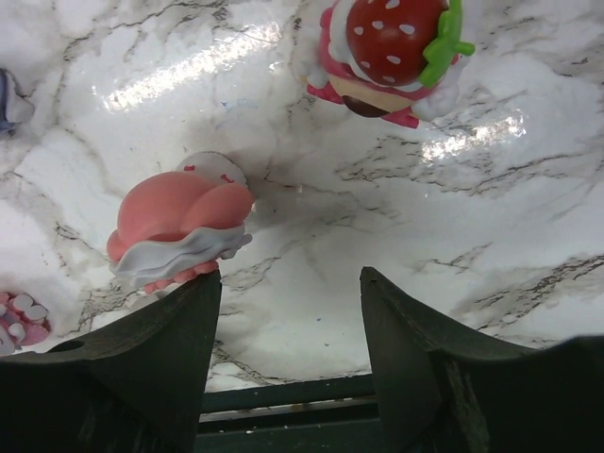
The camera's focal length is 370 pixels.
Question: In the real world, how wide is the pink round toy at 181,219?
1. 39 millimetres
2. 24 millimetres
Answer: 1. 39 millimetres

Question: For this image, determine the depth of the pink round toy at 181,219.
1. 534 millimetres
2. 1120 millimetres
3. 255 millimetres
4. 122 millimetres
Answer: 4. 122 millimetres

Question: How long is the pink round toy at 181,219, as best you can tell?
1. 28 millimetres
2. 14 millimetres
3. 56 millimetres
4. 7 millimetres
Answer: 3. 56 millimetres

